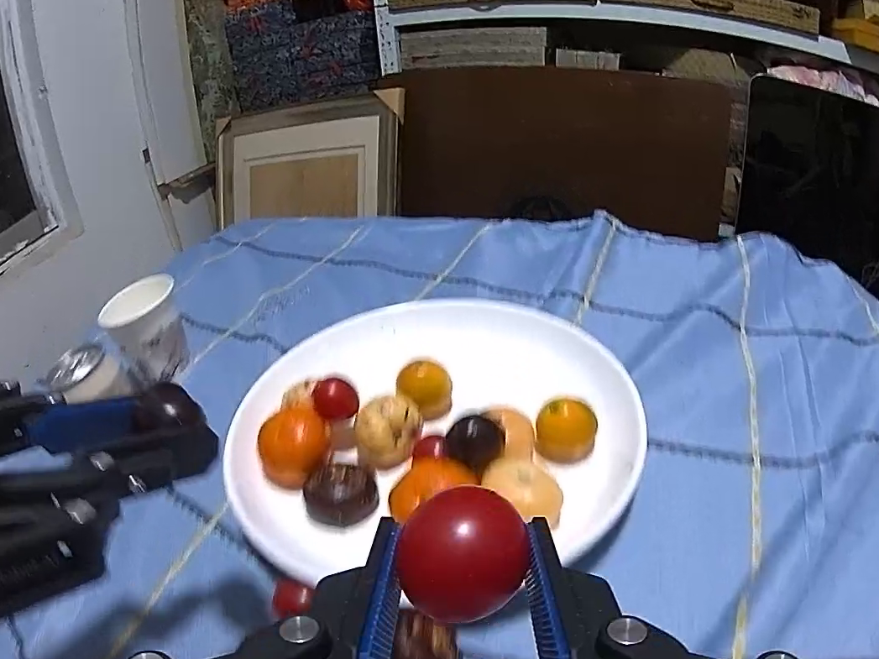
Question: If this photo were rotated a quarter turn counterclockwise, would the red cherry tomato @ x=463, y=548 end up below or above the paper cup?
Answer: above

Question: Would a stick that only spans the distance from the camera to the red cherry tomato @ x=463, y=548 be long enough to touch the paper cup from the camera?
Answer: no

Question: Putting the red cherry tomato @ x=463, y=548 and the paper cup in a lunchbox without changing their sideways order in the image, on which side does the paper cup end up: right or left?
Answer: left

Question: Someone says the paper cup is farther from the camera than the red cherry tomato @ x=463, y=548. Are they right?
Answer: yes

